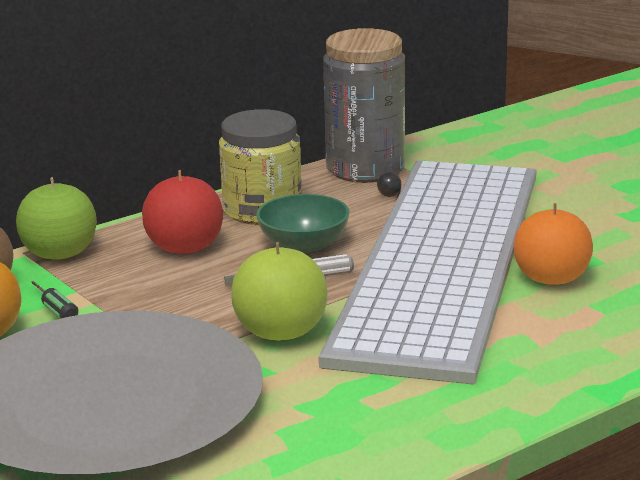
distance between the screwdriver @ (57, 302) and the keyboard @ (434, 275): 0.34 meters.
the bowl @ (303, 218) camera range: 1.46 meters.
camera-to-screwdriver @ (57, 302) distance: 1.30 meters.
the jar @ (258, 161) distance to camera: 1.44 meters.
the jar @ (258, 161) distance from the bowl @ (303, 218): 0.07 meters.
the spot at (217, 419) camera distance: 1.12 meters.
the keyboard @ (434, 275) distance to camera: 1.33 meters.
